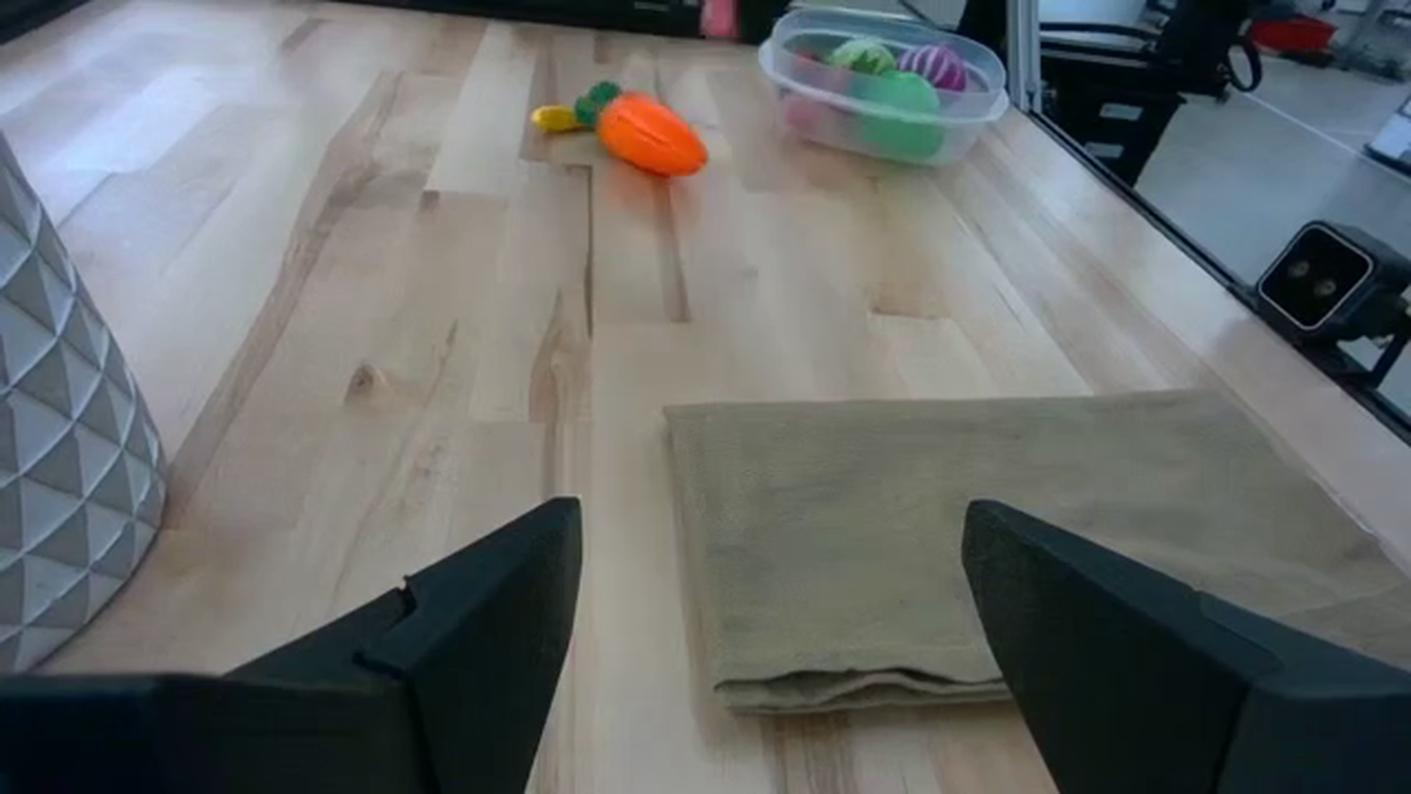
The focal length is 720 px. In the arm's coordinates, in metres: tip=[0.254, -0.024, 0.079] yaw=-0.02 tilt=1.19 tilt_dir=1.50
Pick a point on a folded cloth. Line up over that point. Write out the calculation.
Folded cloth: at (882, 530)
Going straight down, the gripper lands at: (701, 776)
Error right in the image ≈ 0.058 m
Error up in the image ≈ 0.079 m
Image right, in the arm's axes = (cos(yaw), sin(yaw)) = (cos(-0.02), sin(-0.02)) = (1.000, -0.020)
Image up, in the arm's axes = (-sin(yaw), cos(yaw)) = (0.020, 1.000)
Move = error right × image right + error up × image up = 0.058 × (1.000, -0.020) + 0.079 × (0.020, 1.000) = (0.060, 0.078) m
Goal = tip + move = (0.254, -0.024) + (0.060, 0.078) = (0.314, 0.054) m
Distance to move = √(0.060² + 0.078²) = 0.098 m
Lined up to begin with (within 0.02 m)? 0.098 ≥ 0.02, so no
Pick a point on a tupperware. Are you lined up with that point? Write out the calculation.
Tupperware: at (885, 100)
Going straight down, the gripper lands at: (701, 776)
Error right in the image ≈ 0.110 m
Error up in the image ≈ 0.410 m
Image right, in the arm's axes = (cos(yaw), sin(yaw)) = (cos(-0.02), sin(-0.02)) = (1.000, -0.020)
Image up, in the arm's axes = (-sin(yaw), cos(yaw)) = (0.020, 1.000)
Move = error right × image right + error up × image up = 0.110 × (1.000, -0.020) + 0.410 × (0.020, 1.000) = (0.118, 0.408) m
Goal = tip + move = (0.254, -0.024) + (0.118, 0.408) = (0.372, 0.384) m
Distance to move = √(0.118² + 0.408²) = 0.425 m
Lined up (within 0.02 m)? 0.425 ≥ 0.02, so no
